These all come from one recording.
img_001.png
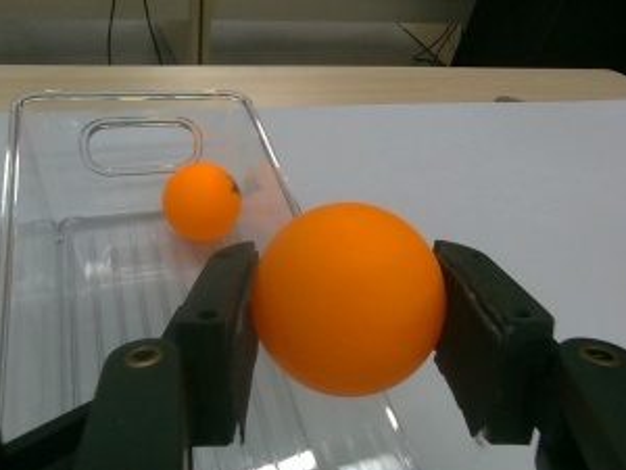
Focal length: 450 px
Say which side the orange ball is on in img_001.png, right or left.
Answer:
Left
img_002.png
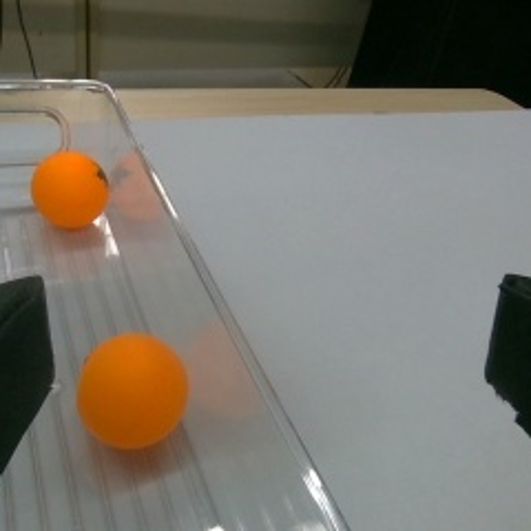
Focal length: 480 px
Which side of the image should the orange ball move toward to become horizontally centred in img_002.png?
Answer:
Right
